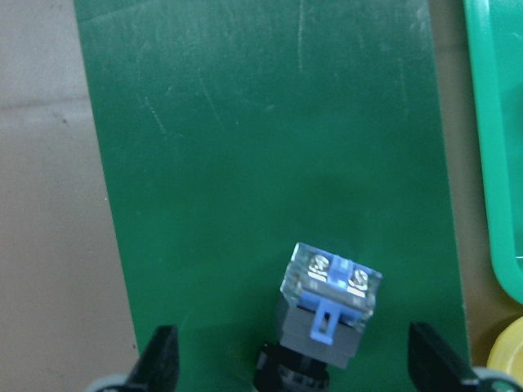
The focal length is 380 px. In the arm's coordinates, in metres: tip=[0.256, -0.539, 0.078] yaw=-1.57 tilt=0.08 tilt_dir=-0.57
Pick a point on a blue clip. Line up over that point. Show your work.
Blue clip: at (328, 307)
Spot straight below the gripper: (291, 335)
Error right in the picture ~ 0.012 m
Error up in the picture ~ 0.017 m
Picture right, in the arm's axes = (cos(yaw), sin(yaw)) = (cos(-1.57), sin(-1.57)) = (0.001, -1.000)
Picture up, in the arm's axes = (-sin(yaw), cos(yaw)) = (1.000, 0.001)
Move = error right * picture right + error up * picture up = 0.012 * (0.001, -1.000) + 0.017 * (1.000, 0.001) = (0.017, -0.012) m
Target = tip + move = (0.256, -0.539) + (0.017, -0.012) = (0.273, -0.551) m
Length of the move = sqrt(0.017**2 + (-0.012)**2) = 0.021 m
Lined up already (within 0.02 m)? 0.021 >= 0.02, so no
